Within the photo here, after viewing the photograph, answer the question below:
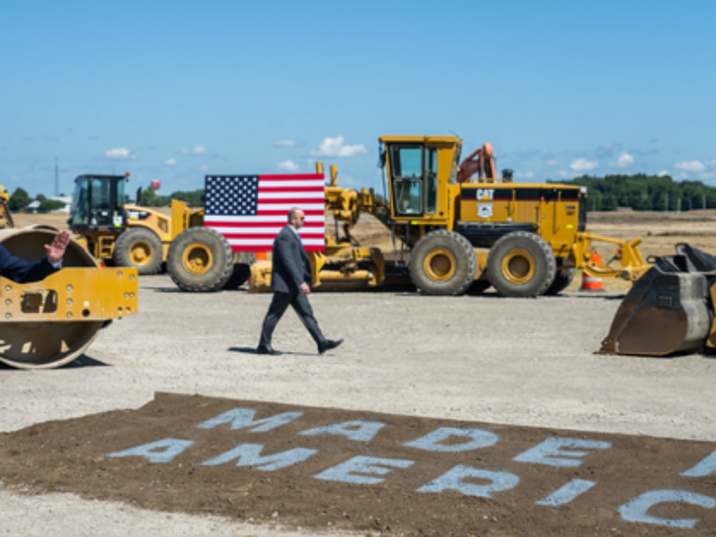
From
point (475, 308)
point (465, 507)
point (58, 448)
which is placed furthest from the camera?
point (475, 308)

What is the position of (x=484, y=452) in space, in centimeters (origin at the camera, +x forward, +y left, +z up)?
(752, -86, -125)

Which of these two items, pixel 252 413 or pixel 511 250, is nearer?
pixel 252 413

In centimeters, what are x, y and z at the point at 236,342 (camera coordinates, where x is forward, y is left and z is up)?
(1441, 158, -97)

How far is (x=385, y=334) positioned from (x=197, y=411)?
21.7 feet

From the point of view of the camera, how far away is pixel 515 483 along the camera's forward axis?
22.1ft

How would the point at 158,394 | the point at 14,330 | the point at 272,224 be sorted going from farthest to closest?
the point at 272,224 → the point at 14,330 → the point at 158,394

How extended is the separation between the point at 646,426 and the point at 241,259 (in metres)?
18.0

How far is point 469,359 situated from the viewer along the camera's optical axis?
12.8m

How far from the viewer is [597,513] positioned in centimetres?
609

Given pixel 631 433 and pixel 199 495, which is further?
pixel 631 433

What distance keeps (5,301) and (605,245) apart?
113 ft

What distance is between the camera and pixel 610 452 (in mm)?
7492

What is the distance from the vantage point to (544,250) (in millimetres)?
21584

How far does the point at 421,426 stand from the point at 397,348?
18.3ft

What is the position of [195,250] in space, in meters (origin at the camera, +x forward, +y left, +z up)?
(23.47, 3.44, 0.38)

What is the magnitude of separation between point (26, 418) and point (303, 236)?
1377 cm

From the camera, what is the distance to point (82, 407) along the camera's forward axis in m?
9.47

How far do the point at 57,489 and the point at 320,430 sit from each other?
2.17 metres

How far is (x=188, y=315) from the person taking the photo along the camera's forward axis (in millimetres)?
18146

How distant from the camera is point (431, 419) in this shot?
8531mm

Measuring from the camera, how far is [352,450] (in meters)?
7.60

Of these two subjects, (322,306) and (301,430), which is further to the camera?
(322,306)
